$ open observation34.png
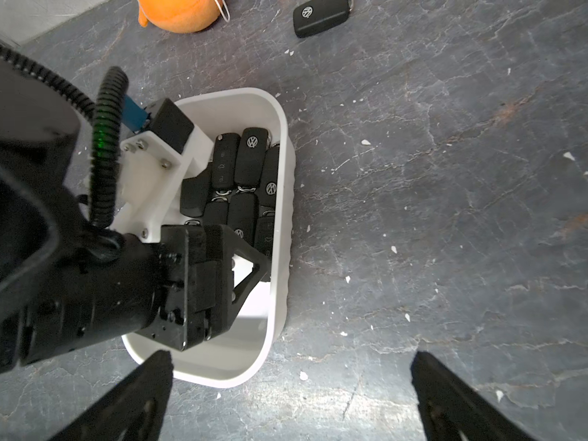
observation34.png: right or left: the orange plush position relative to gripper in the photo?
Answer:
left
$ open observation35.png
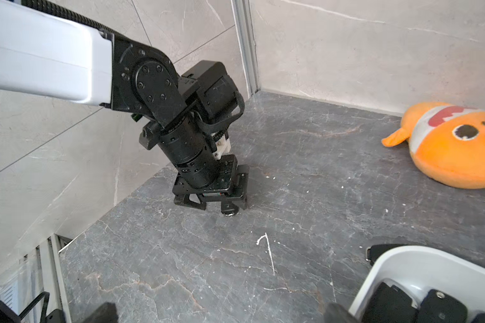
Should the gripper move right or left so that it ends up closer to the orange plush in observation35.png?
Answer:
right
